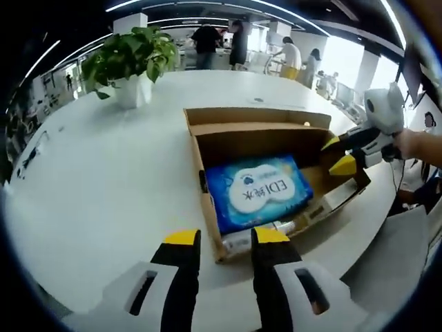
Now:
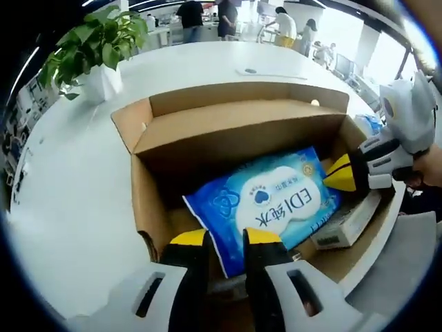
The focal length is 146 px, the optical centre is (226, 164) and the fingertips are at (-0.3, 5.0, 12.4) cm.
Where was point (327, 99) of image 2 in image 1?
[315, 120]
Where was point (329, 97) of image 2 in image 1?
[316, 119]
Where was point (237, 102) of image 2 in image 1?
[248, 122]
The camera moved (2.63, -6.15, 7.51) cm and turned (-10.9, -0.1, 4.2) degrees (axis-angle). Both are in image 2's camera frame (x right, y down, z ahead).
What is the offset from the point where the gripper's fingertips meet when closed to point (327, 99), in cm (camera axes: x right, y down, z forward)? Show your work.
In image 1: (315, 120)
Lens distortion: too large to triangulate
Depth by eye ≈ 20.1 cm
Right of the camera ≈ 18.5 cm
Down from the camera ≈ -12.0 cm
From the fingertips = (right, down, depth) − fingertips = (18.5, -12.0, 20.1) − (-0.3, 5.0, 12.4) = (18.8, -17.0, 7.7) cm
Would closing now pinch that exact spot? no
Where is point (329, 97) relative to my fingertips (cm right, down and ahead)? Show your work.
In image 1: (316, 119)
Lens distortion: too large to triangulate
Depth by eye ≈ 19.6 cm
Right of the camera ≈ 18.7 cm
Down from the camera ≈ -12.2 cm
From the fingertips = (right, down, depth) − fingertips = (18.7, -12.2, 19.6) − (-0.3, 5.0, 12.4) = (19.0, -17.2, 7.2) cm
Would closing now pinch that exact spot? no
